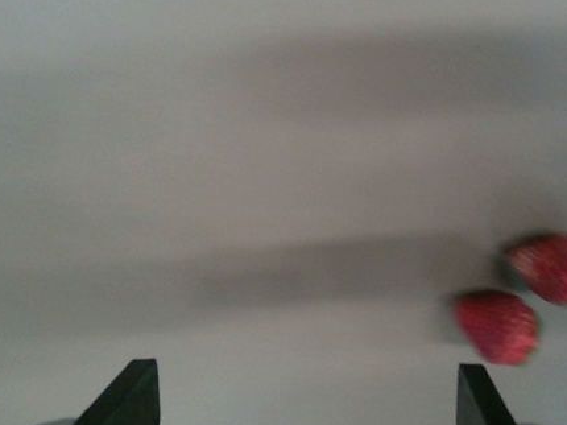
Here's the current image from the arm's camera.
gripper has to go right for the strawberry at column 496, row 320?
Yes.
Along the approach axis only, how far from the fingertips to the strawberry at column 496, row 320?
About 60 mm.
